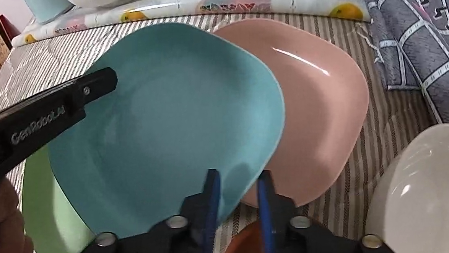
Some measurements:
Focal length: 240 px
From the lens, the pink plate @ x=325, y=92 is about 19.3 cm away.
